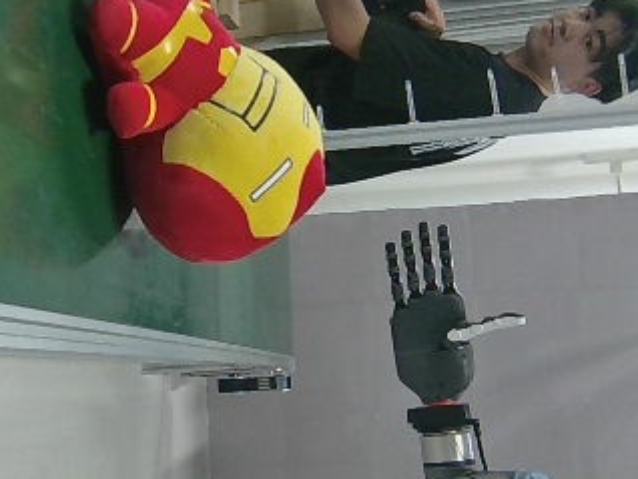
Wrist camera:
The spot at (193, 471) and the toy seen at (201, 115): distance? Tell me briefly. Straight-line distance, the spot at (193, 471) to the toy seen at (201, 115): 115.5 cm.
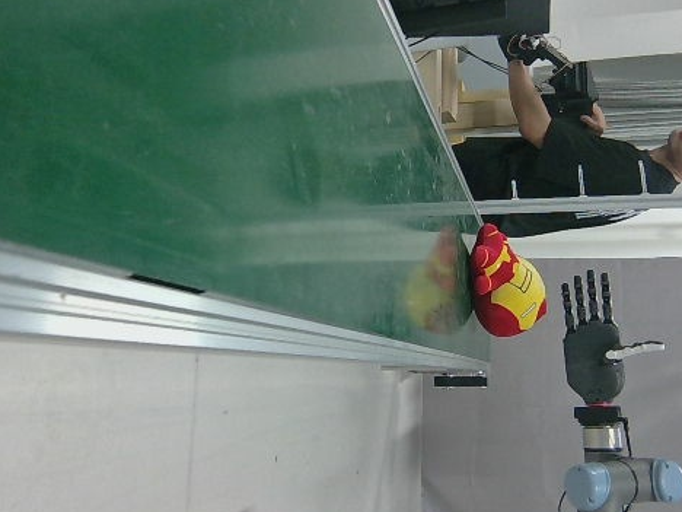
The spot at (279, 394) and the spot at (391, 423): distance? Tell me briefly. Straight-line distance, the spot at (279, 394) to the spot at (391, 423): 60.9 cm.
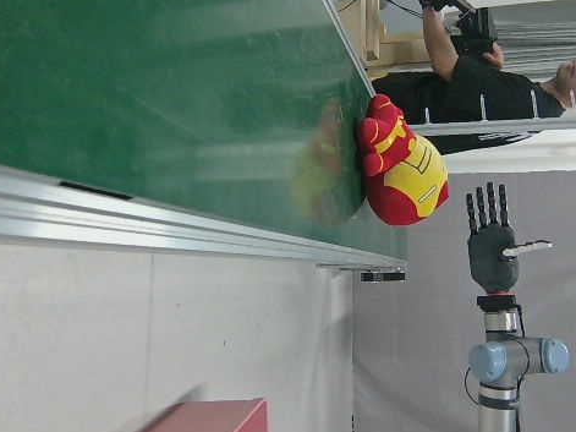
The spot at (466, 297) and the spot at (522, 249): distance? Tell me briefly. Straight-line distance, the spot at (466, 297) to the spot at (522, 249): 40.1 cm.
